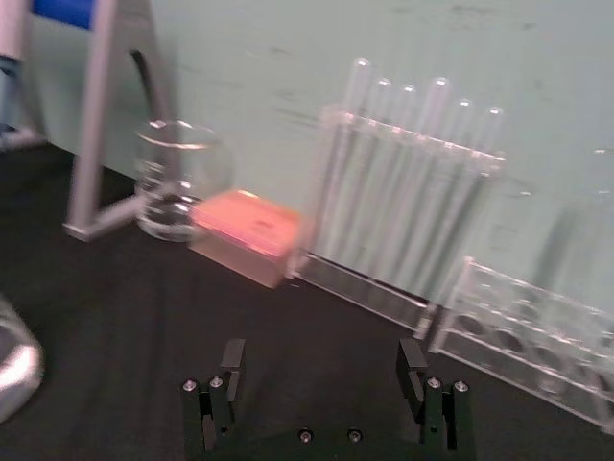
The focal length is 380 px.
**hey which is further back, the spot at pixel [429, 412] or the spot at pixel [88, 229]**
The spot at pixel [88, 229].

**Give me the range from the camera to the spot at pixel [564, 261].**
35.8 cm.

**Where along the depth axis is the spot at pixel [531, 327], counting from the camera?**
37.0 cm.

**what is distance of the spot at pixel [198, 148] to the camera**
39.0 cm.

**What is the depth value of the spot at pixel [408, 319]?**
39.4 cm.

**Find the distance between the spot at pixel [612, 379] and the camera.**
35.3 cm.

